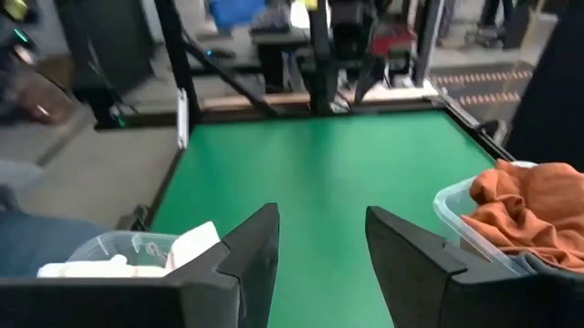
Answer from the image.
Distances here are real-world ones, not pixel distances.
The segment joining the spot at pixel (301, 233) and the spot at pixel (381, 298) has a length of 164 mm.
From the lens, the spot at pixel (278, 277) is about 444 mm away.
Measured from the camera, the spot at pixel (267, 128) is 821 mm away.
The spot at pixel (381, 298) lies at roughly 411 mm from the camera.
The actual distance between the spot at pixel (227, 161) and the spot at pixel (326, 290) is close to 390 mm.
